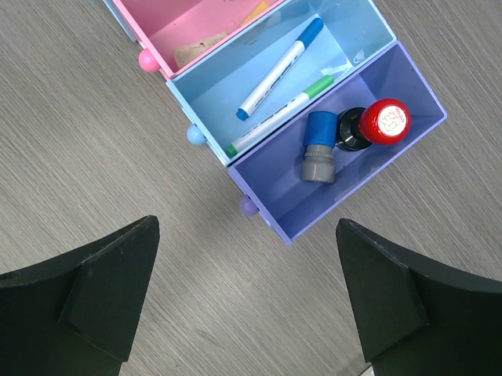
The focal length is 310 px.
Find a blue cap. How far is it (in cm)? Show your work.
Position in the image: (323, 121)
Edge pixels: (319, 144), (323, 111)
Size in pixels = √((323 − 319)² + (144 − 111)²) = 33 px
Physical size ≈ 3.0 cm
Depth = focal length × physical size / size in pixels = 310 × 3.0 / 33 = 28.2 cm
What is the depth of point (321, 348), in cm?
31.2
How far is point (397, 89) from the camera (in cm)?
27.2
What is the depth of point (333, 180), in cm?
27.9
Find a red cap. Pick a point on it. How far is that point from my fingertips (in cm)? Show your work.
Where the fingertips would meet: pixel (246, 224), depth ≈ 14.9 cm
Red cap: pixel (386, 121), depth ≈ 23.2 cm
Ahead = object depth − fingertip depth = 23.2 − 14.9 = 8.3 cm
Right of the fingertips ≈ 10.4 cm
Down from the fingertips ≈ -6.9 cm
Straight-line distance = √(ahead² + right² + down²) = √(8.3² + 10.4² + (-6.9)²) = 15.0 cm
